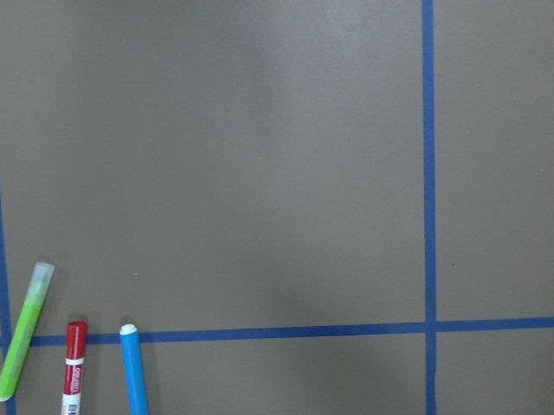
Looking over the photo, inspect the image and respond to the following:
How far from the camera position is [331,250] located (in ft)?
1.199

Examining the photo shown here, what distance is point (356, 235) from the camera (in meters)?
0.365

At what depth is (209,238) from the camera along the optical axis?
0.367 metres

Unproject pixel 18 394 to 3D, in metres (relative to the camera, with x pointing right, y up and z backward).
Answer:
(-0.244, -0.179, -0.375)

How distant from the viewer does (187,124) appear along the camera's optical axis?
0.363 meters

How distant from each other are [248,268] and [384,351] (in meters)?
0.147

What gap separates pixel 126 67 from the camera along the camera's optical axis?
362mm

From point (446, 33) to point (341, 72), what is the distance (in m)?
0.100

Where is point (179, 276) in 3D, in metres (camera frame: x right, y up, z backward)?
(-0.090, -0.065, -0.368)

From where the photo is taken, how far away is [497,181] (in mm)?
361

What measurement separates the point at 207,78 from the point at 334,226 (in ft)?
0.581

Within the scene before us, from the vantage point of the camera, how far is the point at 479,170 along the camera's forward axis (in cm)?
36.1

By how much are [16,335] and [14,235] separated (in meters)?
0.090

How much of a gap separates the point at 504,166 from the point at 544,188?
42 millimetres

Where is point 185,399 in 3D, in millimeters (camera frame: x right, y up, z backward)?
(-85, -181, -372)

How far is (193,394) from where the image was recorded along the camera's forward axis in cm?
37.2

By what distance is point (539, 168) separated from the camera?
360mm

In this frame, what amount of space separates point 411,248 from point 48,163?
0.341m
